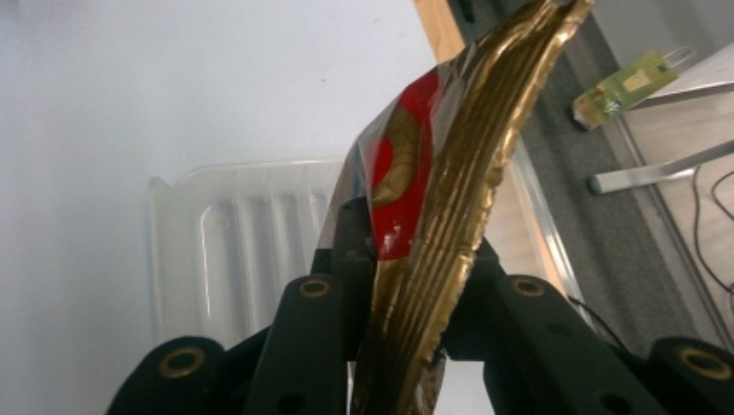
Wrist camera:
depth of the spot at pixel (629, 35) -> 1377 mm
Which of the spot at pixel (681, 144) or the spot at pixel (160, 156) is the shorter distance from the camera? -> The spot at pixel (160, 156)
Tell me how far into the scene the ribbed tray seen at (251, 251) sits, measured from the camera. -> 292 mm
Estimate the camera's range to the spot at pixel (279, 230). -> 301 mm
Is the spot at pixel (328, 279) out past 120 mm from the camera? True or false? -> False
